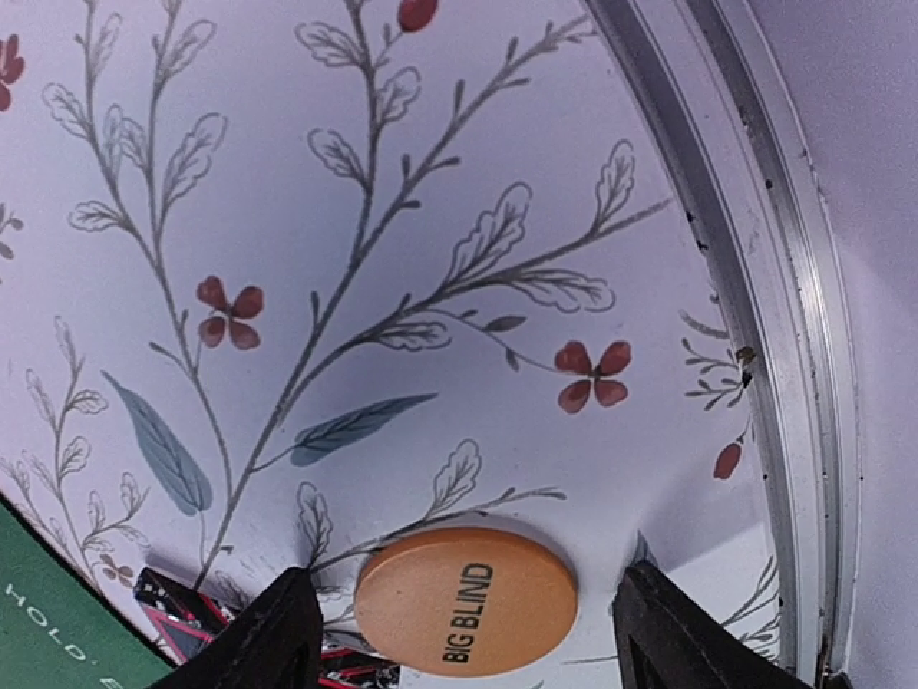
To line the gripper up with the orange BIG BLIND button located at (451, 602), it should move 4 mm to the left and 1 mm down.
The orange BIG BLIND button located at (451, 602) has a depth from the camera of 92 mm.
